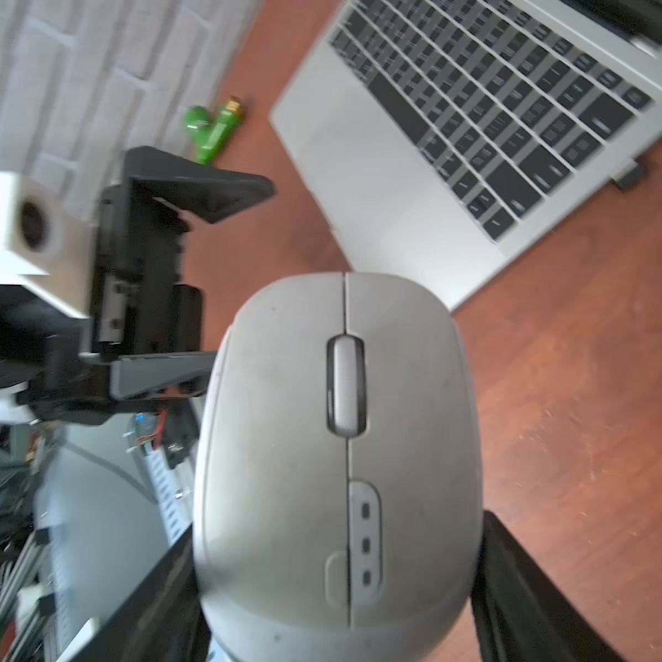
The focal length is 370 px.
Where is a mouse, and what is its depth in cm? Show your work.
Location: (338, 490)
Edges: (197, 467), (481, 467)
Apparent size = 481 − 197 = 284 px
Real size ≈ 5.7 cm
Depth = focal length × real size ÷ apparent size = 370 × 5.7 ÷ 284 = 7.4 cm
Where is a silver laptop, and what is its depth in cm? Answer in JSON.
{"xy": [459, 116], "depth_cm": 26.4}
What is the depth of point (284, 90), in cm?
40.2
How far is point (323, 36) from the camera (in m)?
0.366
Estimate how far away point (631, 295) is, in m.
0.197
